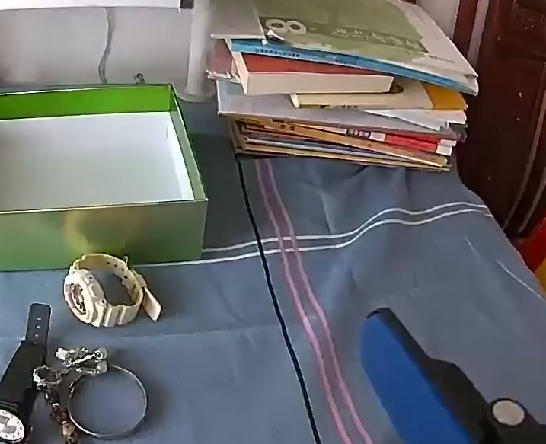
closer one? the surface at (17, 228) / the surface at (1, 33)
the surface at (17, 228)

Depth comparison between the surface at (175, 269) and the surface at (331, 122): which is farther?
the surface at (331, 122)

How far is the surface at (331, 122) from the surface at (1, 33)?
0.488 metres

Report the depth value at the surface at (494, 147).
0.916 metres

